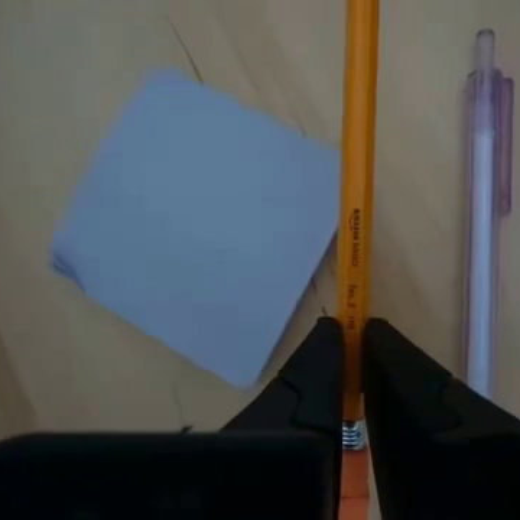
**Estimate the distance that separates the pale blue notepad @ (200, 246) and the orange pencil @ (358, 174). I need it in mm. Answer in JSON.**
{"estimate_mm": 62}

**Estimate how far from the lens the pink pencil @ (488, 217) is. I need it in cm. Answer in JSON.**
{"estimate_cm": 14}

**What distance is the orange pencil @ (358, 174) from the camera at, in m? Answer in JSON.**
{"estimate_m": 0.10}

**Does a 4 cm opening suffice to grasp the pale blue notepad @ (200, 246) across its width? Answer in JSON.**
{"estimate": false}

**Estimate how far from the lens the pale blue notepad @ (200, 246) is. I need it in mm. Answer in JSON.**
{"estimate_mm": 139}

